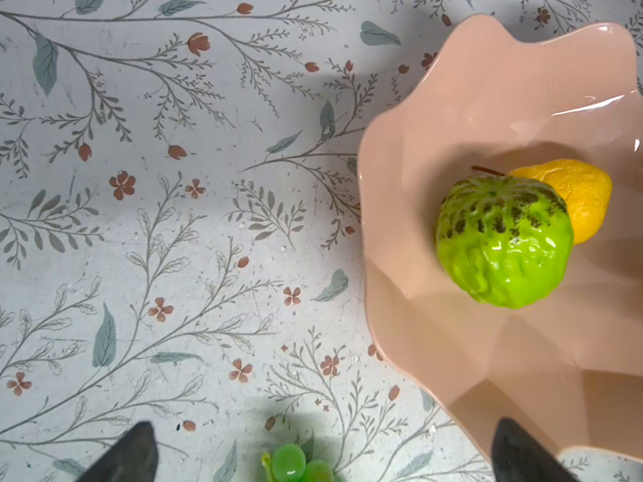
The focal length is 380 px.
Please state how far the fruit bowl at [569, 364] has to travel left/right, up/down and forward/back, in directions relative to the camera, to get to the bumpy green ball at [505, 236]. Answer in millimeters. No need to be exact. Positive means right and up and forward. -67, 80, -52
So in this frame, is the yellow fruit at [580, 183] off to the right or the left of the gripper? right
Picture-wise, is the fruit bowl at [569, 364] up or down from the yellow fruit at [580, 183]? down
